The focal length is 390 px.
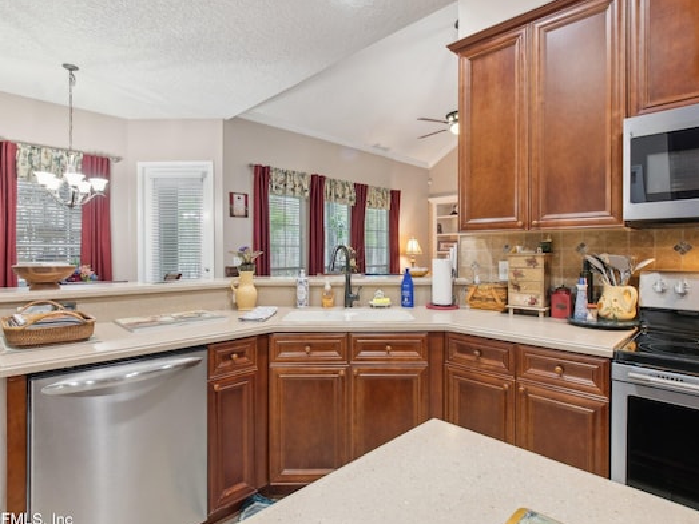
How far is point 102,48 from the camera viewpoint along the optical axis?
3.04 meters

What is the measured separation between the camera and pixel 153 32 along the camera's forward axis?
281cm

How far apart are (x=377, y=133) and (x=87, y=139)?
3696 mm

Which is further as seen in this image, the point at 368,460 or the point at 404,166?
the point at 404,166

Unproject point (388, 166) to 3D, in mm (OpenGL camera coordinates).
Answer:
(672, 1651, -6770)

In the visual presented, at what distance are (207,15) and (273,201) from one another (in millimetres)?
2662

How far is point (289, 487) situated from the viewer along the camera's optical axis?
6.50 feet

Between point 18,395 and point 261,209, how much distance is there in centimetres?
373

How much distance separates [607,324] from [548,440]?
1.93 feet

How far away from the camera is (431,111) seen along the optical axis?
5646 mm

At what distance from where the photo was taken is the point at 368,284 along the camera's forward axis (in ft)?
8.41

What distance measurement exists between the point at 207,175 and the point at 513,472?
4569 mm

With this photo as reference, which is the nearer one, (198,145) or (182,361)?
(182,361)

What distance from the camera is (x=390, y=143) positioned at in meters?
6.32

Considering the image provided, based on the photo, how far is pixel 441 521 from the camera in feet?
1.72

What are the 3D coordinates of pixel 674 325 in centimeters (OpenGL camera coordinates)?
(142, -28, -171)

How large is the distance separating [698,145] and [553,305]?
0.90 meters

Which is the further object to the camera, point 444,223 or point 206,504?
point 444,223

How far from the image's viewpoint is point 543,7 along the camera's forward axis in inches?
76.2

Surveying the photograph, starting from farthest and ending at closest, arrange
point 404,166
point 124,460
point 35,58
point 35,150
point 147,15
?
point 404,166 → point 35,150 → point 35,58 → point 147,15 → point 124,460

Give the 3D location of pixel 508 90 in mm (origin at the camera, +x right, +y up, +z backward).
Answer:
(845, 912, -2073)

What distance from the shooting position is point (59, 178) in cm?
412

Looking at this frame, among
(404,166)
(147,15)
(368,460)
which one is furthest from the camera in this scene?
(404,166)
